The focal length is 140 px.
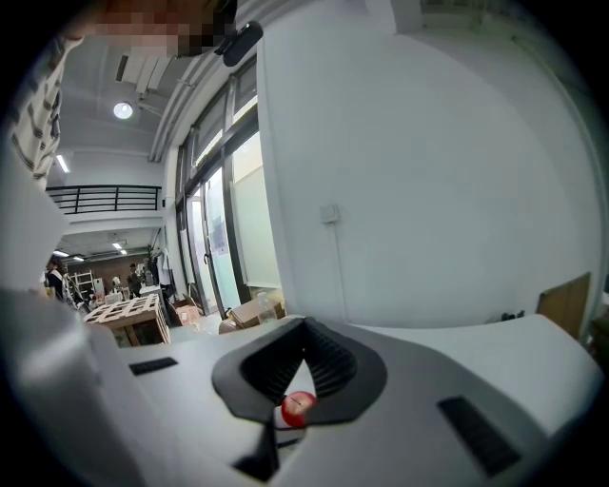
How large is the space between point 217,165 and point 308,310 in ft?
7.098

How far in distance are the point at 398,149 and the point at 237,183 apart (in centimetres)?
162.7

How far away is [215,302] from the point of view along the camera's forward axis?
7.426ft

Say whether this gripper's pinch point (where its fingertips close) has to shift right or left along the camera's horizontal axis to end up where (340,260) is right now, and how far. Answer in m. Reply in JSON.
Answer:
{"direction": "right", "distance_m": 0.166}

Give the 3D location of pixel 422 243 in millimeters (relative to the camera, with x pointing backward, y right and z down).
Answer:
(-475, 454, -2)

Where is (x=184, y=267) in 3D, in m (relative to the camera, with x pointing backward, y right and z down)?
(-2.814, -2.913, 0.579)

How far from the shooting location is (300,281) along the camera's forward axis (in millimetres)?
783

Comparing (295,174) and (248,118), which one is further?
(248,118)

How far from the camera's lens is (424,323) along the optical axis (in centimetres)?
46.6

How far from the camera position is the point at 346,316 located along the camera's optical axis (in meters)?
0.658

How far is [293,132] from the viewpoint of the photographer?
0.719 meters

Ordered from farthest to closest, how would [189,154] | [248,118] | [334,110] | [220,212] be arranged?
[189,154] > [220,212] > [248,118] > [334,110]

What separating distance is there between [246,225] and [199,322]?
210.1 centimetres

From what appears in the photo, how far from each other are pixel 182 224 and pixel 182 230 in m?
0.158

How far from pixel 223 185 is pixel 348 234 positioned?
5.407 ft

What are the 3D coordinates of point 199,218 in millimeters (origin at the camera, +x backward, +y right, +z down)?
(-2201, -1898, -451)

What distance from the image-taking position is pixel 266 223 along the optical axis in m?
1.320

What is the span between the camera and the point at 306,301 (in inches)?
30.41

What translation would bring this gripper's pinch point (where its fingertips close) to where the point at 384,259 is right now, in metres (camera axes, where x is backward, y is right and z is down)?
(-0.449, 0.336, 0.012)

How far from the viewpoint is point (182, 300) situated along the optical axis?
244.0 centimetres

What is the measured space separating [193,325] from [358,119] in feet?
10.844

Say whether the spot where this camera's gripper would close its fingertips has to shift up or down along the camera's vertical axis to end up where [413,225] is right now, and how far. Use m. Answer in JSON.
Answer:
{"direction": "up", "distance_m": 0.123}

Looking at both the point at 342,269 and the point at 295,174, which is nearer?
the point at 342,269

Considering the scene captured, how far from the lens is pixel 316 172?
679mm

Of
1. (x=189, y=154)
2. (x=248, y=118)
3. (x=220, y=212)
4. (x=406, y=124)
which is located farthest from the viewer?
(x=189, y=154)

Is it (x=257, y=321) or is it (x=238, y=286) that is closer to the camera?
(x=257, y=321)

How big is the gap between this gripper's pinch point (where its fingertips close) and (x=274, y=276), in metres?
1.285
